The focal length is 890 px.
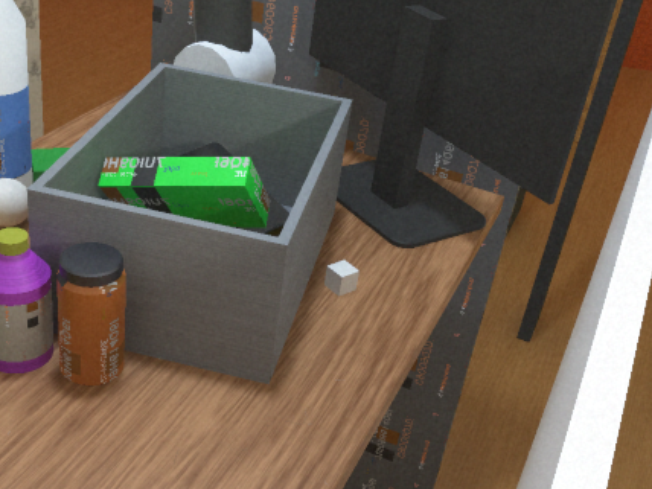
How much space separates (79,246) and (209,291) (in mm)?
132

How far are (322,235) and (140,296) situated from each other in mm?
313

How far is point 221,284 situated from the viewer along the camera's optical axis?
868 mm

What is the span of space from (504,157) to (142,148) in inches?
17.98

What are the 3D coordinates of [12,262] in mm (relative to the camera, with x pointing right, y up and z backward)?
(-296, -17, -833)

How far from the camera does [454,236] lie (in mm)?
1234

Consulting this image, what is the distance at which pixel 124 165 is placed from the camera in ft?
3.272

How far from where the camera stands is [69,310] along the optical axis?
2.718ft

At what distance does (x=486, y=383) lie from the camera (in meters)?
2.237

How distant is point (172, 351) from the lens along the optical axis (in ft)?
3.026

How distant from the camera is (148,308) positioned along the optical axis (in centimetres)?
90.0

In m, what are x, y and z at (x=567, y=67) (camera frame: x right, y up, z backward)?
(0.266, 0.195, -1.000)

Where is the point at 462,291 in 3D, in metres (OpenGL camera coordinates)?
(0.232, -0.081, -1.537)

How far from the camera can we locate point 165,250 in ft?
2.824

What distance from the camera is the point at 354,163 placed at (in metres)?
1.386
